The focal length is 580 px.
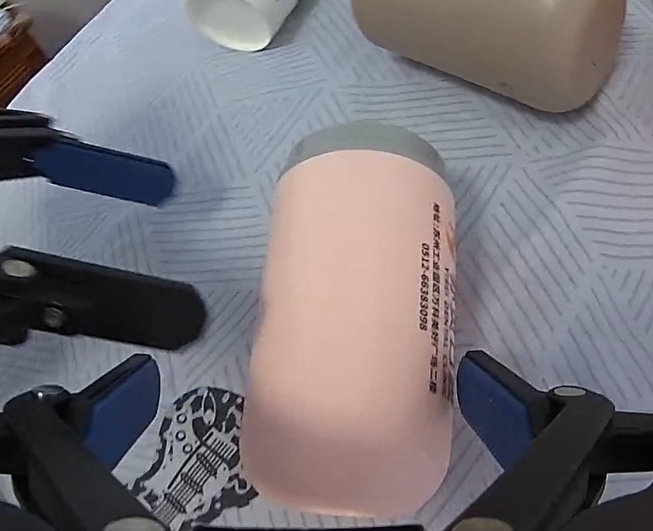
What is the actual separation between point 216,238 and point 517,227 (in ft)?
0.414

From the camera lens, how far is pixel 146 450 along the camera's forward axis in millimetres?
211

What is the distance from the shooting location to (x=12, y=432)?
81mm

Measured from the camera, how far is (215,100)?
30.3 centimetres

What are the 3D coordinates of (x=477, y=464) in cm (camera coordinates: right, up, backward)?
(4.8, -6.3, -17.7)

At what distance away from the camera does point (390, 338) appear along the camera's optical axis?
0.138 m

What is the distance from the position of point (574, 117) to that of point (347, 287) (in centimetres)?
14.9

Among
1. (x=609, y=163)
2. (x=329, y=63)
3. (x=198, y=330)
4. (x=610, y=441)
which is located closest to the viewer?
(x=610, y=441)

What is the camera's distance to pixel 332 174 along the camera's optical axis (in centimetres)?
16.0

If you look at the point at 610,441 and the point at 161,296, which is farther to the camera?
the point at 161,296

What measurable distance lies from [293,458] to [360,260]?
0.051 metres

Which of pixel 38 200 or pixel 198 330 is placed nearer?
pixel 198 330

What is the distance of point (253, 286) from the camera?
0.236m

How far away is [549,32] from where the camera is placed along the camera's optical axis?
0.192m

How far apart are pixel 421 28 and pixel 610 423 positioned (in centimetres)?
19.1

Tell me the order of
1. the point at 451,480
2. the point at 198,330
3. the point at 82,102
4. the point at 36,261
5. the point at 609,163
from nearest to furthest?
the point at 36,261
the point at 198,330
the point at 451,480
the point at 609,163
the point at 82,102

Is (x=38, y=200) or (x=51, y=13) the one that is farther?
(x=51, y=13)

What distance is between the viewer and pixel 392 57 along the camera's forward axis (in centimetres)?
28.1

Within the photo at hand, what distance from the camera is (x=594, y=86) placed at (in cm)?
21.5

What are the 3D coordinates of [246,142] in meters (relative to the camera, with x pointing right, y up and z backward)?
(-0.038, 0.059, -0.280)

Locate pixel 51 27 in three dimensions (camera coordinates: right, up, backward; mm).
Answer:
(-661, 568, -1232)

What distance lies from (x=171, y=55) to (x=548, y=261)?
0.256 m

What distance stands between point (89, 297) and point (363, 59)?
206 millimetres
